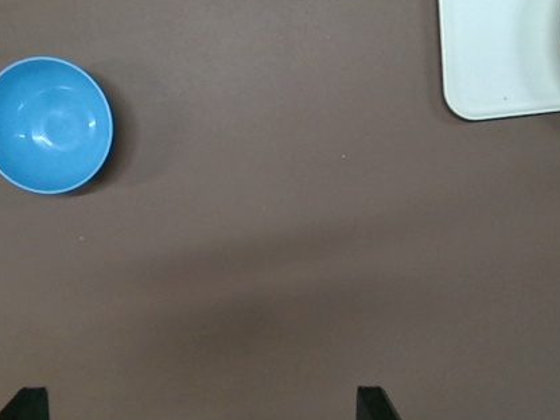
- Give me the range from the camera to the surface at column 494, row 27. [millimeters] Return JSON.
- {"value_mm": 557}
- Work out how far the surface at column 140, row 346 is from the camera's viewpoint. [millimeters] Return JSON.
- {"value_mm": 587}
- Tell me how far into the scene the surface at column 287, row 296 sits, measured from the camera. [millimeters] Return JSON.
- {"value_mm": 587}
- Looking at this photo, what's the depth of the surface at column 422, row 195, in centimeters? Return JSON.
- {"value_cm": 57.7}
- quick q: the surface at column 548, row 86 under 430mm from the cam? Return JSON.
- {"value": false}
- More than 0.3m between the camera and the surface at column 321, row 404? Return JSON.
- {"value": true}
